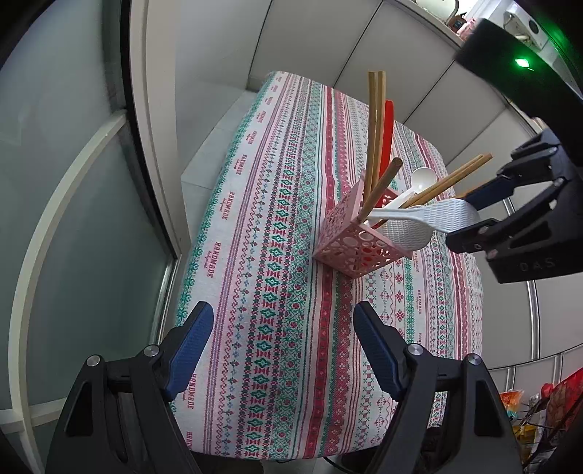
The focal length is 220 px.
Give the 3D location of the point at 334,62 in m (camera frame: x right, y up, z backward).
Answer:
(0.221, 0.815, -0.727)

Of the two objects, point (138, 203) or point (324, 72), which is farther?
point (324, 72)

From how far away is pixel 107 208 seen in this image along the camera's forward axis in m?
0.18

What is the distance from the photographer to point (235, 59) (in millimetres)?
591

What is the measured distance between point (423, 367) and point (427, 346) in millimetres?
313

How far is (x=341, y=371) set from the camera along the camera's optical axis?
231 millimetres

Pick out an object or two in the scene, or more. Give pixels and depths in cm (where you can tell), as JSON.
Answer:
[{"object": "white spoon", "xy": [423, 178], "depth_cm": 24.0}, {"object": "patterned tablecloth", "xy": [277, 226], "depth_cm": 28.2}, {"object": "white rice paddle", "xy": [430, 214], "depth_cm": 15.2}, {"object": "glass door", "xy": [73, 218]}, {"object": "red utensil", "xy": [388, 124], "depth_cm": 19.1}, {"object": "pink perforated utensil holder", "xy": [355, 247], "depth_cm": 22.8}]

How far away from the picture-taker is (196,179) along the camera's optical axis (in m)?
0.66

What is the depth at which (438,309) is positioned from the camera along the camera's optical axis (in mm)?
319

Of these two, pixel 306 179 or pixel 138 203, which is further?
pixel 306 179

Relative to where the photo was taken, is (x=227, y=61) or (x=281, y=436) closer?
(x=281, y=436)

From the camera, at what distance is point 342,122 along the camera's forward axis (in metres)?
0.45

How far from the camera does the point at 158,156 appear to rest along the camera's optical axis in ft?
0.74

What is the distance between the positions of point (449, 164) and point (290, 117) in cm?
118.3

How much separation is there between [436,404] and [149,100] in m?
0.58

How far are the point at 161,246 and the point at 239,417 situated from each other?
31.7 cm

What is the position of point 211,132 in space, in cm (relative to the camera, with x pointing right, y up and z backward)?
(-28.7, 44.6, -76.3)

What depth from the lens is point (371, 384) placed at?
9.16 inches
